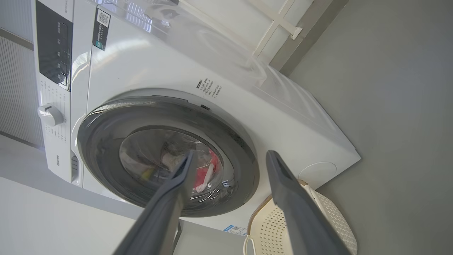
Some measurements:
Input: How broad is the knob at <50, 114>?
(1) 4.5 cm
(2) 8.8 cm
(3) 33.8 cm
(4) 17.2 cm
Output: (1) 4.5 cm
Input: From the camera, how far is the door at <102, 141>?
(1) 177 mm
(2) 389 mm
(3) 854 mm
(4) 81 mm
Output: (2) 389 mm
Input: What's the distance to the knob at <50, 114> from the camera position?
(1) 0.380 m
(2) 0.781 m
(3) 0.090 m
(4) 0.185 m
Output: (1) 0.380 m
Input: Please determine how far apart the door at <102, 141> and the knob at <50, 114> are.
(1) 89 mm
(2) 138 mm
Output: (2) 138 mm
